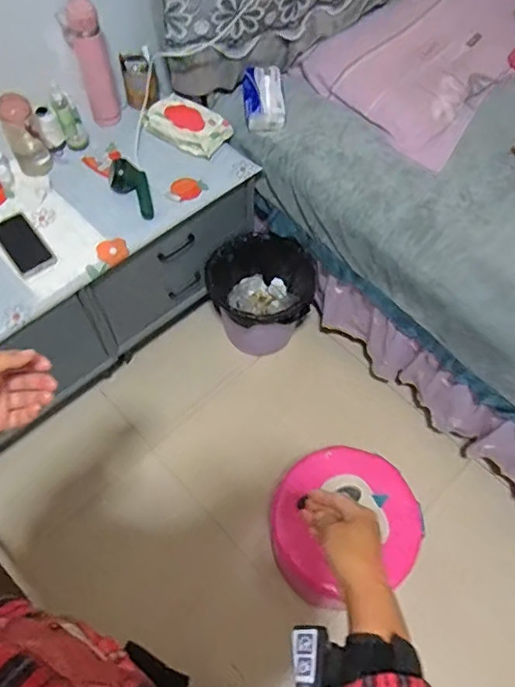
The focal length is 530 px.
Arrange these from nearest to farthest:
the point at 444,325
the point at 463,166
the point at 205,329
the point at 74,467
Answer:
the point at 444,325
the point at 463,166
the point at 74,467
the point at 205,329

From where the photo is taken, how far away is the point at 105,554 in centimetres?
132.1

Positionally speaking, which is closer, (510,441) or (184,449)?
(510,441)

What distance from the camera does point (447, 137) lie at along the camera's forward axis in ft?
4.17

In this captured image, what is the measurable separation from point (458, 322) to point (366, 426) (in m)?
0.51

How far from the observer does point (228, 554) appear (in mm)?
1320

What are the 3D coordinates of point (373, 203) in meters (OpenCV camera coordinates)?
(0.257, -0.311, 1.166)

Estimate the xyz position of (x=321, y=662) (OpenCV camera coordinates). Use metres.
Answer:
(0.052, 0.259, 0.426)

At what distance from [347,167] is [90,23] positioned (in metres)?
0.63

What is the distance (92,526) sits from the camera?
1.34m

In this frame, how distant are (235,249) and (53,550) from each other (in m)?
0.90

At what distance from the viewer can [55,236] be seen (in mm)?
1168

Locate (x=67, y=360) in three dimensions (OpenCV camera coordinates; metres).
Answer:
(-0.454, 0.042, 1.253)

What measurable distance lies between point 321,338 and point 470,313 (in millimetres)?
552

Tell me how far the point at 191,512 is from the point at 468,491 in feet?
2.41

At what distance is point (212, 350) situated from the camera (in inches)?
61.90

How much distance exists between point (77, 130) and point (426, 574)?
144.1 centimetres

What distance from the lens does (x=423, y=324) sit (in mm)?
1148

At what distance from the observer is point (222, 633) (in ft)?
4.05

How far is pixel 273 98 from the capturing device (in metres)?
1.25

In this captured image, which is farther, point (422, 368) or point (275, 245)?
point (275, 245)

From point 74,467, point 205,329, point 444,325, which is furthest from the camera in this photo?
point 205,329

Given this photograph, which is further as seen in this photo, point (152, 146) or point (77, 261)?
point (152, 146)
